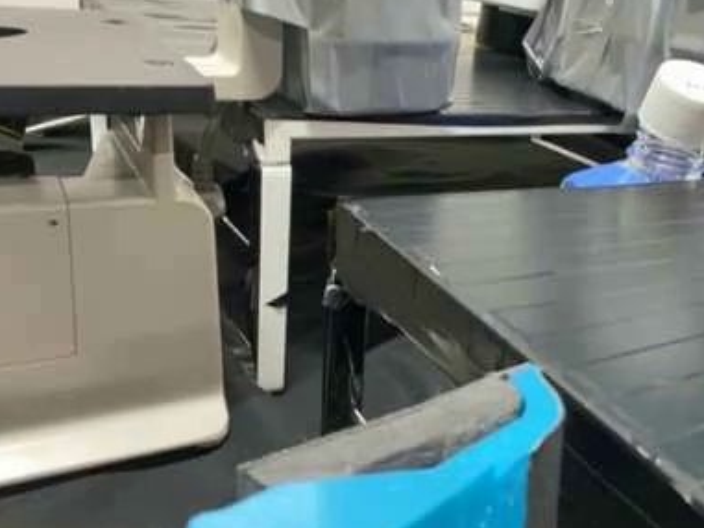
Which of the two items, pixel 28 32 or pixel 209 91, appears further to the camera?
pixel 28 32

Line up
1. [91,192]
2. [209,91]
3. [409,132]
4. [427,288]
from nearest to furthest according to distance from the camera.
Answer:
[427,288], [209,91], [91,192], [409,132]

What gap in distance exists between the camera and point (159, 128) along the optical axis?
1.167 feet

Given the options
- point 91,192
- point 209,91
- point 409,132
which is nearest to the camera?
point 209,91

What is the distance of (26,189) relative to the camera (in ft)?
1.201

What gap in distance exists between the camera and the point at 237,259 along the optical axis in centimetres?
47.8

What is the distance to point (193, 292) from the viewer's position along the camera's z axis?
0.391 meters

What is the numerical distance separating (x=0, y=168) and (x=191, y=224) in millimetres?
83

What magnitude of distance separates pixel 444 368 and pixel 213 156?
10.22 inches

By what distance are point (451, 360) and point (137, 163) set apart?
219 mm

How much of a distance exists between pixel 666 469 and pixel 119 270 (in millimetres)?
277

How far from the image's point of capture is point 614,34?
47.0cm

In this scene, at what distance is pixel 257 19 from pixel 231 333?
0.616 ft

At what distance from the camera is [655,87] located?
37.7 cm

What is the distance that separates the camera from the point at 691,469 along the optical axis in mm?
153

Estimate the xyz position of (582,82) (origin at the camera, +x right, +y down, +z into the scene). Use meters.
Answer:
(0.146, -0.116, 0.503)

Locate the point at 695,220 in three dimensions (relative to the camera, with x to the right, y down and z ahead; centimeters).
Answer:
(13.3, -1.7, 30.1)

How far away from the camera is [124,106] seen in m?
0.315

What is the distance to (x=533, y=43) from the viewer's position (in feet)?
1.875

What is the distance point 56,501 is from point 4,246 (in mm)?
114

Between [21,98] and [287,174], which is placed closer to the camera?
[21,98]

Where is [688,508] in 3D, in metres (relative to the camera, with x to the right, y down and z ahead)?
(0.063, 0.046, 0.146)
